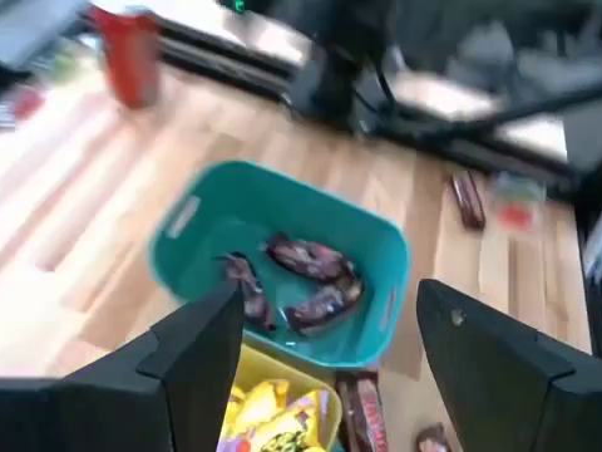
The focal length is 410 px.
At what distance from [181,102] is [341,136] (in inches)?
8.60

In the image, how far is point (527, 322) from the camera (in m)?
0.442

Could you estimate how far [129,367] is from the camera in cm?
6.1

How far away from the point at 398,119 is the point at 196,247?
13.00 inches

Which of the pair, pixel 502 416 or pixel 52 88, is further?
pixel 52 88

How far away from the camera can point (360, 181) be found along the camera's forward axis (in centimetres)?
51.4

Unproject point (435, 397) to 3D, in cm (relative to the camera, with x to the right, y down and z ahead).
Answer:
(12.6, 16.0, 37.7)

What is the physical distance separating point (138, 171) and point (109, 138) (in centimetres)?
6.2

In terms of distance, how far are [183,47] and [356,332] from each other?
0.465 meters

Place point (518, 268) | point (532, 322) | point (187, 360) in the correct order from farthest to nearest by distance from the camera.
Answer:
point (518, 268) > point (532, 322) > point (187, 360)

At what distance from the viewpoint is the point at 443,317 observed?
9.0cm

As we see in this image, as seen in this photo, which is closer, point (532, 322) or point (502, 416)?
point (502, 416)

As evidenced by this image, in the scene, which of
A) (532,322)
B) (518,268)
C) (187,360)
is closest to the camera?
(187,360)

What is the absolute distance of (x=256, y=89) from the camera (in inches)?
22.31

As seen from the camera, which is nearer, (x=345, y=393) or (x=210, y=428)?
(x=210, y=428)

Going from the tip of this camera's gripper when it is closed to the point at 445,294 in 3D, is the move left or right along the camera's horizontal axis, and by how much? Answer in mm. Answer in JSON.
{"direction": "right", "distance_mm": 24}

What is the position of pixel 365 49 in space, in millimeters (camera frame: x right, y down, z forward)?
(74, -202, 466)

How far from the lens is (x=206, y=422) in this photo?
0.248 ft

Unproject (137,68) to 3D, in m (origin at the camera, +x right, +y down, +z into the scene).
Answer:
(-0.191, -0.184, 0.472)

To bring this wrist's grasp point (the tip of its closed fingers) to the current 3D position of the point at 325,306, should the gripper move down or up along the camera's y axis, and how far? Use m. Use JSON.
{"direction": "down", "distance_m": 0.055}

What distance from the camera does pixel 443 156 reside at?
55.9 cm

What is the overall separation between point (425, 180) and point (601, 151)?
0.224 m

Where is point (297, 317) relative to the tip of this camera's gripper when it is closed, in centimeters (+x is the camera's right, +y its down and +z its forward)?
(-1.2, 6.2, 25.8)

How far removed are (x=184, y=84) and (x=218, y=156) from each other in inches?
5.41

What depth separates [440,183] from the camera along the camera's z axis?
0.538m

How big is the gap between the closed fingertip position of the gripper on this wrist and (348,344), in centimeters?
28.9

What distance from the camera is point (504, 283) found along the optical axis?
1.527ft
